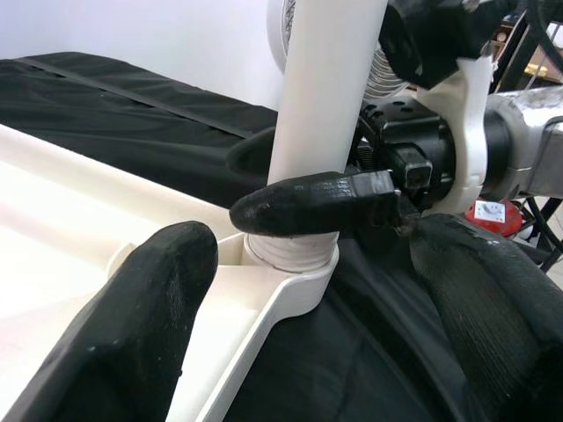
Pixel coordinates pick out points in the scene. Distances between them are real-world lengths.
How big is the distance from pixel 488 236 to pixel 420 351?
155 millimetres

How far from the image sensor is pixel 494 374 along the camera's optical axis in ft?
0.210

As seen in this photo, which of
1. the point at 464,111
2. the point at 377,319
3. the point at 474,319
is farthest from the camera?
the point at 377,319

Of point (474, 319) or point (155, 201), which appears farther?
point (155, 201)

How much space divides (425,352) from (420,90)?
14.8 centimetres

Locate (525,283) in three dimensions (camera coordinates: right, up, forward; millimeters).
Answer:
(44, -14, 62)

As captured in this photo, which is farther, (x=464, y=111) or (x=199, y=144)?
(x=199, y=144)

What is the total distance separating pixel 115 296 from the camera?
6.1 cm

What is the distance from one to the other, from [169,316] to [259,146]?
0.510 ft

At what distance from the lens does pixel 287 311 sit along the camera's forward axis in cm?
19.8

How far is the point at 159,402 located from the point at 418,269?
71 millimetres

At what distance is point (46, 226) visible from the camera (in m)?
0.217

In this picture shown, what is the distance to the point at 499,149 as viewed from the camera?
0.167m

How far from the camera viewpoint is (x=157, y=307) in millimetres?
63

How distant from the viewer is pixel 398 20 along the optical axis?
144 mm

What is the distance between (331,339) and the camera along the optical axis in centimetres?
19.6

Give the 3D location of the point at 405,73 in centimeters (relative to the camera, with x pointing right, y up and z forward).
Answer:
(5.6, 6.2, 15.8)
